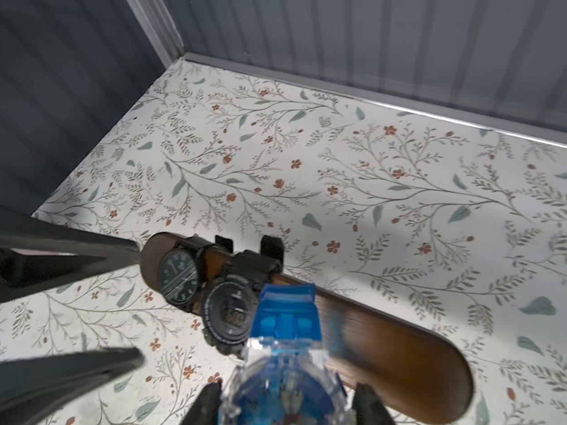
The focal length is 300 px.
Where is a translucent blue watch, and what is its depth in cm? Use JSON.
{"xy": [285, 421], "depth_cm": 8.0}
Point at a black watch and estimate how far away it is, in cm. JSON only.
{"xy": [230, 299], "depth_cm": 20.1}
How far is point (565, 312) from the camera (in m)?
0.302
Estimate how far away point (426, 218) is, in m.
0.377
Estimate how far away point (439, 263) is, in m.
0.348
